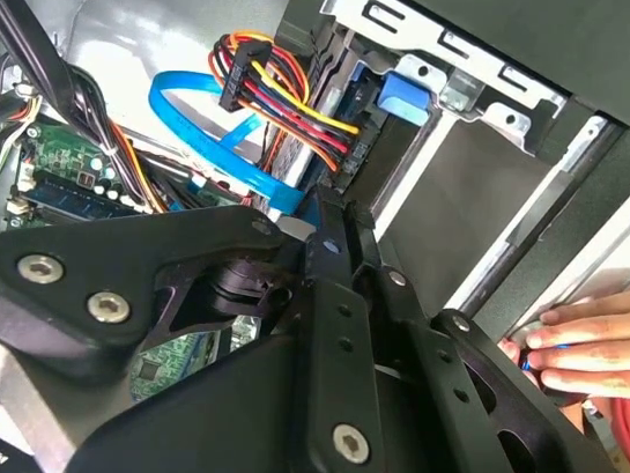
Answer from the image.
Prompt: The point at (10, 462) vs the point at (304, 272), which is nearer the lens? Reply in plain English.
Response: Comparing how far the point at (10, 462) and the point at (304, 272) are from the camera, the nearer is the point at (304, 272).

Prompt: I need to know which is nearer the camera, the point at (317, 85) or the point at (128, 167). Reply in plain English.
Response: Between the point at (317, 85) and the point at (128, 167), the one more in the foreground is the point at (317, 85).

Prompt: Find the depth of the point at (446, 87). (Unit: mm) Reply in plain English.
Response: The distance from the camera to the point at (446, 87) is 154 millimeters.

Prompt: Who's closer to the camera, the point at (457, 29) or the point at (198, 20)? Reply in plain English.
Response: Of the point at (457, 29) and the point at (198, 20), the shallower in depth is the point at (457, 29).

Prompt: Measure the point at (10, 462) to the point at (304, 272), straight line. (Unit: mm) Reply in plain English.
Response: A string stretched from the point at (10, 462) to the point at (304, 272) would measure 340 millimeters.

